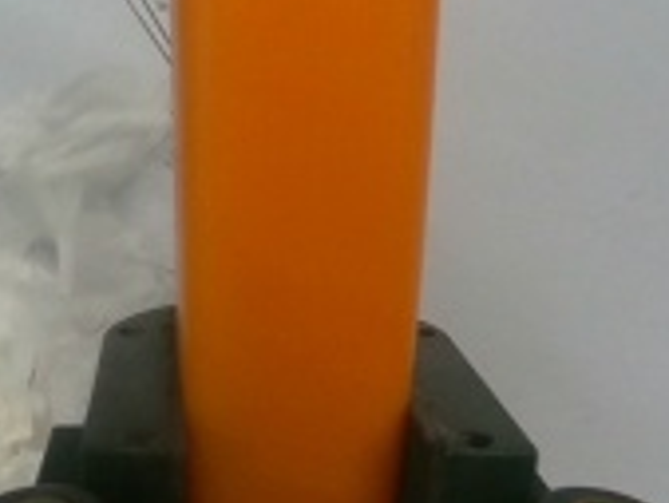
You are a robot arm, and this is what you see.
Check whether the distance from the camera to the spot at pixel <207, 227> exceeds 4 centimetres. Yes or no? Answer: yes
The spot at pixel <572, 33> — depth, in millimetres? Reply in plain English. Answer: The z-distance from the camera to the spot at pixel <572, 33> is 226 millimetres.
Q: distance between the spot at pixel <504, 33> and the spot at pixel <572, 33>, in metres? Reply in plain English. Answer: The distance from the spot at pixel <504, 33> to the spot at pixel <572, 33> is 0.016 metres.
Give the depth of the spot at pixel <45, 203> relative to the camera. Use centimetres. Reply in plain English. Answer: The camera sees the spot at pixel <45, 203> at a depth of 20.3 centimetres.
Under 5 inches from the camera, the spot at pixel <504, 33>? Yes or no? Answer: no
